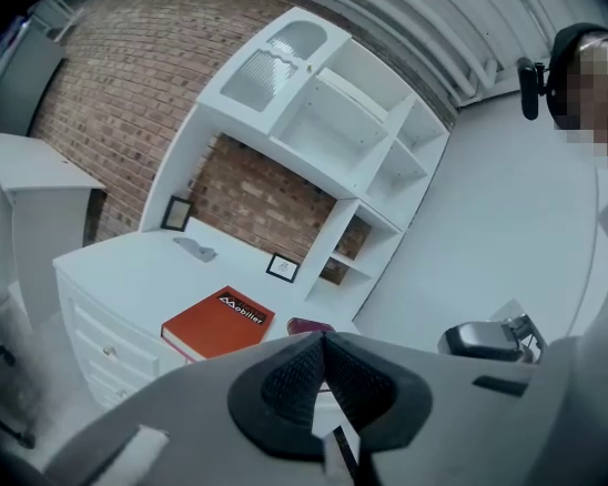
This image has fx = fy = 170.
For this image, determine the depth of point (318, 112).
711 millimeters
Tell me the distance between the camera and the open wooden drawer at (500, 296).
No open wooden drawer in this image
